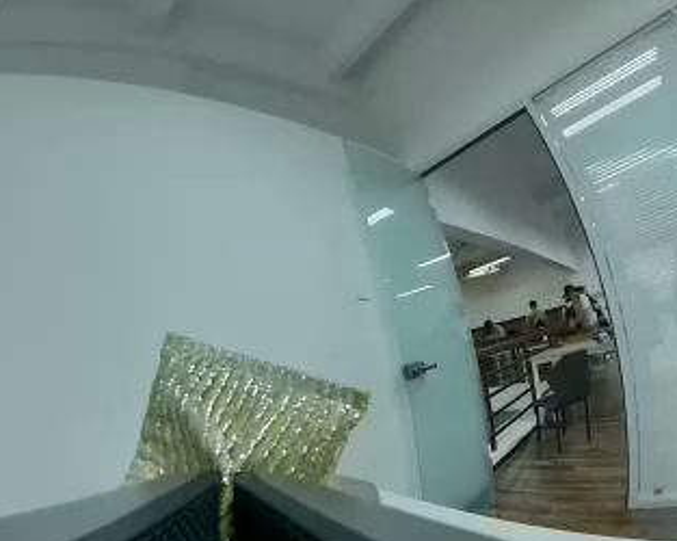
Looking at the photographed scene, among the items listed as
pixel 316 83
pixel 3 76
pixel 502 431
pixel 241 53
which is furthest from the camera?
pixel 502 431

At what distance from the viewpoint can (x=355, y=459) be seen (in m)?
1.402

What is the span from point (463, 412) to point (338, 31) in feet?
9.602

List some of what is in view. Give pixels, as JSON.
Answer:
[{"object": "pale glass door", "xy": [412, 338]}]

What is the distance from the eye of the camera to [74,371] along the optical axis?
0.765m

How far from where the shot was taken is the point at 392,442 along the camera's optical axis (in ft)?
5.236

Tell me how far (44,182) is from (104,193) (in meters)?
0.244

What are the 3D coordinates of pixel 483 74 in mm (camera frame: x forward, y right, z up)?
(2241, 1083, 1375)

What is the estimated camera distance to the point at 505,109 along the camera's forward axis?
2.158 meters

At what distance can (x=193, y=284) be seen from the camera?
1.170 m

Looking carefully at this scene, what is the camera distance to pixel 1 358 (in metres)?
0.615

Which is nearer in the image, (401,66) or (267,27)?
(267,27)

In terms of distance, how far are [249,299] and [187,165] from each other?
684 millimetres

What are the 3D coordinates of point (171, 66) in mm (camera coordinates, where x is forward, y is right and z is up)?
(1772, -967, 1365)

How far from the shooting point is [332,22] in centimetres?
238.5

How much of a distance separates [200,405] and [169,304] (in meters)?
1.121

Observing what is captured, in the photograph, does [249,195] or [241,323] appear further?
[249,195]

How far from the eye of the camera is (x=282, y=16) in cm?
218.6
